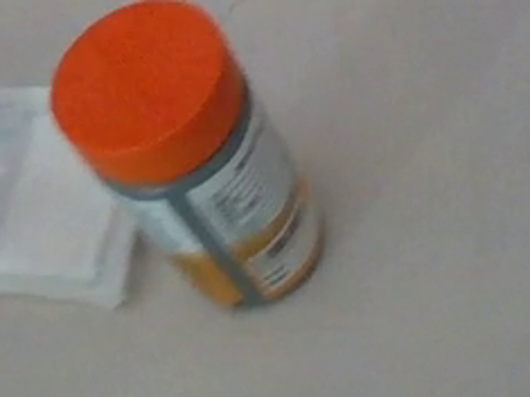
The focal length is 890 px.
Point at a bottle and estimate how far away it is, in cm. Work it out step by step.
Position in the image: (154, 104)
Edge pixels: (120, 197), (265, 116)
Size in pixels = sqrt((265 - 120)^2 + (197 - 116)^2) = 166 px
Actual size: about 4.7 cm
Depth = focal length * actual size / size in pixels = 890 * 4.7 / 166 = 25.2 cm
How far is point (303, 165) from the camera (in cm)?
33.3
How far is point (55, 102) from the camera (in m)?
0.243
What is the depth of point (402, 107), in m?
0.334
